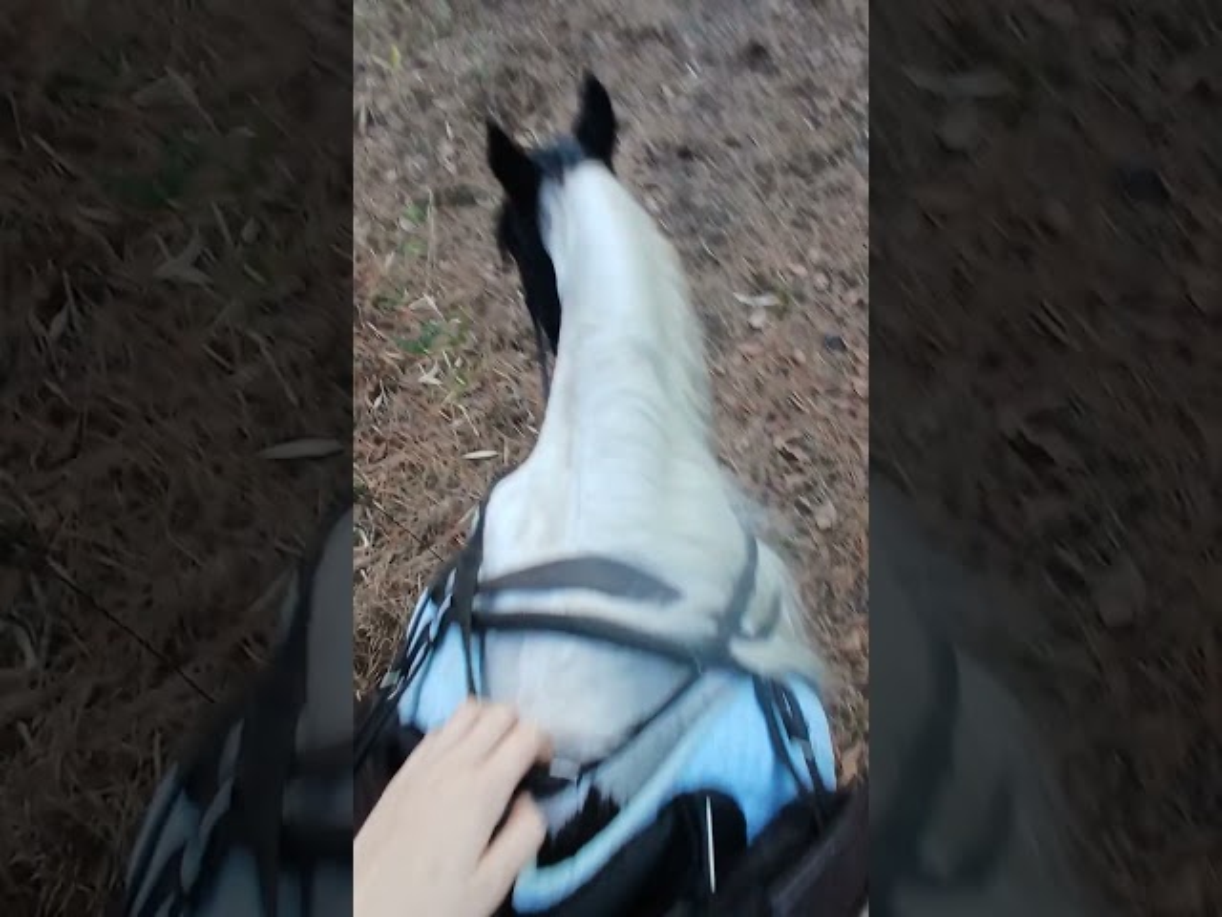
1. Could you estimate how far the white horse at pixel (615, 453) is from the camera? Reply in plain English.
The scene depth at the white horse at pixel (615, 453) is 7.1 feet.
